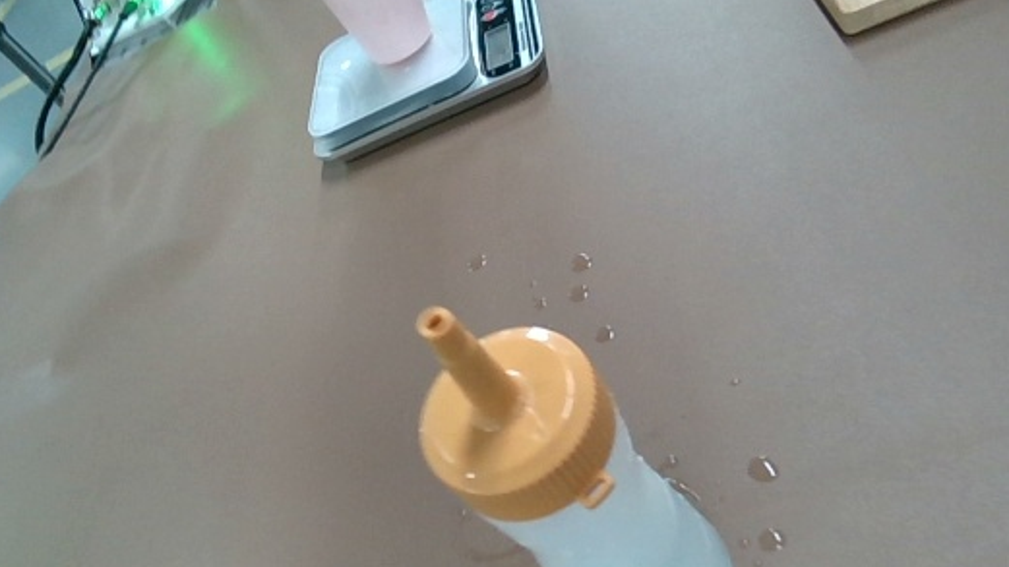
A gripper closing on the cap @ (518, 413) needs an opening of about 5.4 centimeters.
